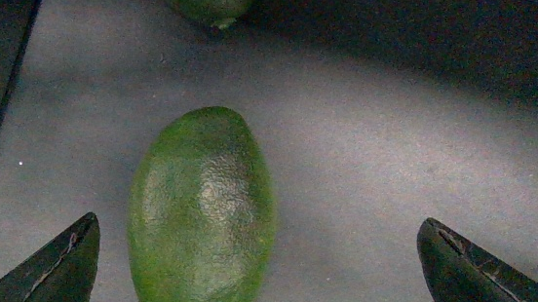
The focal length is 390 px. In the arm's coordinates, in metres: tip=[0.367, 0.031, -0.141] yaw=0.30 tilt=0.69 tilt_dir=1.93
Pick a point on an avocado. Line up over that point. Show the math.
Avocado: at (202, 237)
Where the gripper would land: (253, 224)
Error right in the image ≈ -0.017 m
Error up in the image ≈ -0.004 m
Image right, in the arm's axes = (cos(yaw), sin(yaw)) = (cos(0.30), sin(0.30)) = (0.955, 0.296)
Image up, in the arm's axes = (-sin(yaw), cos(yaw)) = (-0.296, 0.955)
Move = error right · image right + error up · image up = -0.017 · (0.955, 0.296) + (-0.004) · (-0.296, 0.955) = (-0.015, -0.009) m
Goal = tip + move = (0.367, 0.031) + (-0.015, -0.009) = (0.352, 0.022) m
Distance to move = √((-0.015)² + (-0.009)²) = 0.017 m
Already lined up (within 0.02 m)? 0.017 < 0.02, so yes
